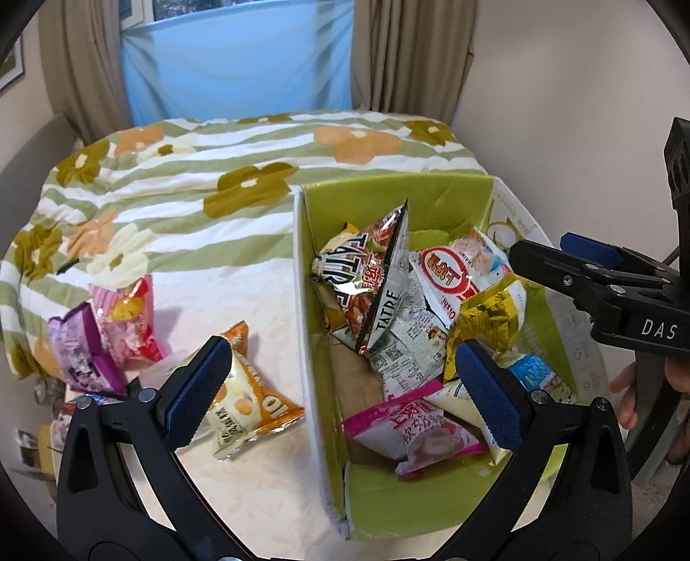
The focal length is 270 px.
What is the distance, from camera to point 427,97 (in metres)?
1.091

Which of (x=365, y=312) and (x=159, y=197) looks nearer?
(x=365, y=312)

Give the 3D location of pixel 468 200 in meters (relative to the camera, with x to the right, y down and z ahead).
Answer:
(0.172, -0.088, 0.334)

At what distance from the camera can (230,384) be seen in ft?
0.714

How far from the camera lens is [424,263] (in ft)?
0.986

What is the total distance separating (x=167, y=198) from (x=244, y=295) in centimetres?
66.9

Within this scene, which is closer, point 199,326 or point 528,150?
point 199,326

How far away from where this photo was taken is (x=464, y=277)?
278 millimetres

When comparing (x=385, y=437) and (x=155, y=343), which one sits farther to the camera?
(x=155, y=343)

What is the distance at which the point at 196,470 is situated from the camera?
0.201 meters

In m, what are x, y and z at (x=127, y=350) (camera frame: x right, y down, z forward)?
(-0.259, 0.103, 0.226)

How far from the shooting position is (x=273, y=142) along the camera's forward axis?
2.886 feet

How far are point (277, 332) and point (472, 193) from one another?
317mm

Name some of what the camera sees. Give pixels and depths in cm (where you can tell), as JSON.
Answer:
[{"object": "gold packet", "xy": [487, 315], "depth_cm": 19.8}, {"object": "purple packet", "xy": [78, 354]}, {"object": "wall", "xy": [582, 108]}, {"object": "green cardboard box", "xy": [388, 203]}, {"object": "orange packet", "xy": [246, 397], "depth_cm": 21.4}, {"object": "pink packet", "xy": [130, 319], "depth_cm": 23.0}]

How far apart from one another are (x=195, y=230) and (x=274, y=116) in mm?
759

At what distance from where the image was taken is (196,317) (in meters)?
0.322

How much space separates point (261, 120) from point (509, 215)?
3.735 ft

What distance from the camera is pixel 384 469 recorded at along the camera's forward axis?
0.666 ft
